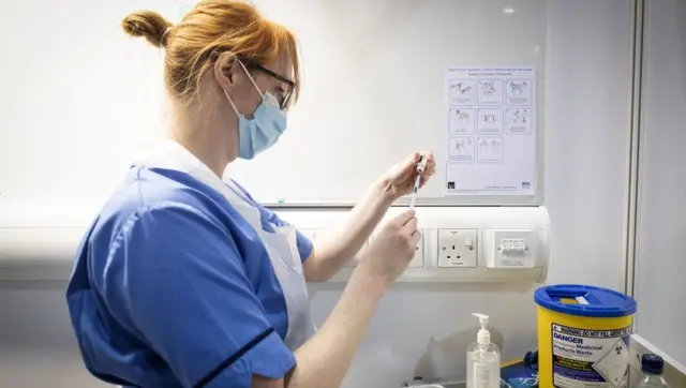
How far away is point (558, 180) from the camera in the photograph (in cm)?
124

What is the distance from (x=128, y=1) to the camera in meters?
1.26

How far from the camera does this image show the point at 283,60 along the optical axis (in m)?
0.88

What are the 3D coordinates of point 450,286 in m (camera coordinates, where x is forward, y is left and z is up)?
(1.26, -0.28, -0.24)

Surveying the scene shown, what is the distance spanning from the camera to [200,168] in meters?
0.79

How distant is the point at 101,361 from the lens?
712mm

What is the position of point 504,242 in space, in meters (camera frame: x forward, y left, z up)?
(1.18, -0.39, -0.12)

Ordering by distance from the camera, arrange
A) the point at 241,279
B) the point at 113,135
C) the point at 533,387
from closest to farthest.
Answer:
1. the point at 241,279
2. the point at 533,387
3. the point at 113,135

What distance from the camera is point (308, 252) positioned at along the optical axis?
1.10 m

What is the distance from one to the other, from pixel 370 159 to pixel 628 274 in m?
0.71

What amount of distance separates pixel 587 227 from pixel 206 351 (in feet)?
3.32

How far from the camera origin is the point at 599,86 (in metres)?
1.22

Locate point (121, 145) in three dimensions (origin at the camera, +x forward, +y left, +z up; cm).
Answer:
(128, 58, 13)

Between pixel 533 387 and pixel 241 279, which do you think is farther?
pixel 533 387

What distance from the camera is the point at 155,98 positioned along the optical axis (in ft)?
4.09

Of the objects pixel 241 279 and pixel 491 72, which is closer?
pixel 241 279

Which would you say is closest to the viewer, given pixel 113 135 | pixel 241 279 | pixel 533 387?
pixel 241 279

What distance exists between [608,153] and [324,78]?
0.74 m

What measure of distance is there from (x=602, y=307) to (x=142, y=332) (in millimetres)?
831

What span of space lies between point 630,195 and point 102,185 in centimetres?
136

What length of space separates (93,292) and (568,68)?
1.16 meters

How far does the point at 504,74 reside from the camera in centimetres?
122

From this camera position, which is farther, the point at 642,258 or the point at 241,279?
the point at 642,258
